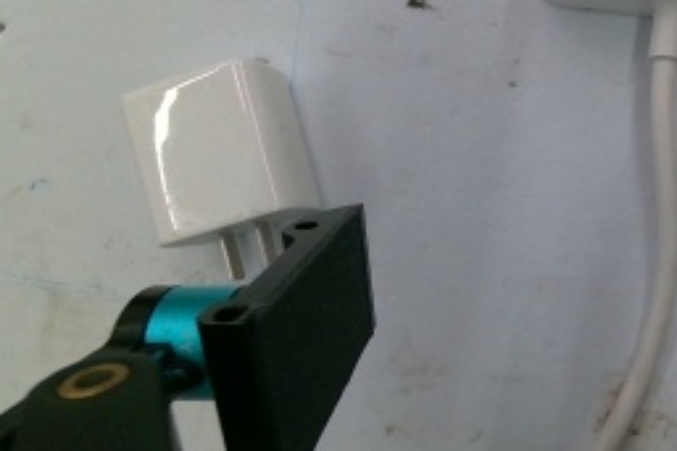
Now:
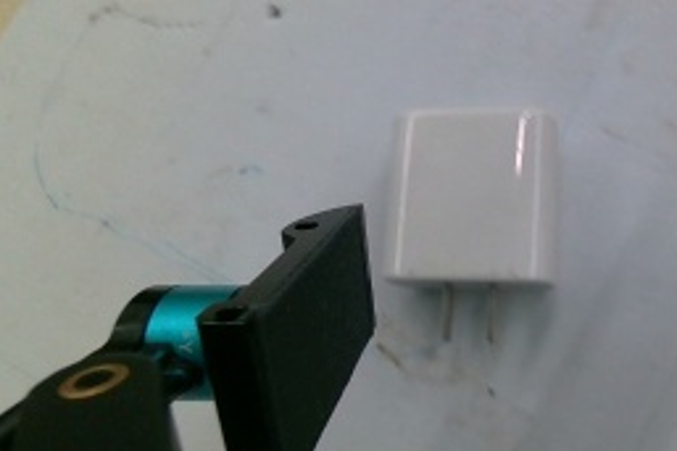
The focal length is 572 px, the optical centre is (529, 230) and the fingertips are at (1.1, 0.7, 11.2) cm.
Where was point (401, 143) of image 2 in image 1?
[127, 125]
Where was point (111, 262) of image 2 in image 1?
out of view
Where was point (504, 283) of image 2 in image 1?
[262, 218]
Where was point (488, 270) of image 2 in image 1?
[238, 213]
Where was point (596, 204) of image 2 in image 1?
[340, 121]
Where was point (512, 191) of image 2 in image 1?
[244, 138]
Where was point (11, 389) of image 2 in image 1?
out of view
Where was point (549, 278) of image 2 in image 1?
[296, 203]
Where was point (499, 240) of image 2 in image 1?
[244, 184]
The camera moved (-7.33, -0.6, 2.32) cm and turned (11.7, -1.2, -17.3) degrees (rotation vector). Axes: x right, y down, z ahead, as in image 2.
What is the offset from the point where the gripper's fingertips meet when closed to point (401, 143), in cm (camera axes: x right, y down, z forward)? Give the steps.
Match in image 1: (127, 125)
Lens distortion: small
With the camera's turn undone = (127, 125) rotated by (-11.7, 1.2, 17.3) degrees = (188, 135)
Shift in x = 188 - 401 = -213 px
Pixels from centre = 188 - 529 = -341 px
Depth = (focal length * move right - pixels from centre * move ahead) / shift = (572 * (-7.33) - (-341) * 2.32) / (-213) = (-4192.76 - (-791.12)) / (-213) = -3401.64 / (-213) = 16.0 cm
Right of the camera = (x - centre x) * depth / focal length = (401 - 529) * 16.0 / 572 = -3.6 cm
Down from the camera = (y - centre y) * depth / focal length = (143 - 230) * 16.0 / 572 = -2.4 cm
From the fingertips = (right, down, depth) - fingertips = (-3.6, -2.4, 16.0) - (1.1, 0.7, 11.2) = (-4.7, -3.1, 4.8) cm
Between the fingers? no
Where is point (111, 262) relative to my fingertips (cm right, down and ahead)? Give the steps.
Match in image 1: out of view, so can't triangulate
Estimated depth ~ 18.6 cm
Right of the camera = (x - centre x) * depth / focal length = (111 - 529) * 18.6 / 572 = -13.6 cm
Down from the camera = (y - centre y) * depth / focal length = (262 - 230) * 18.6 / 572 = 1.0 cm
From the fingertips = (right, down, depth) - fingertips = (-13.6, 1.0, 18.6) - (1.1, 0.7, 11.2) = (-14.7, 0.3, 7.4) cm
Between the fingers? no
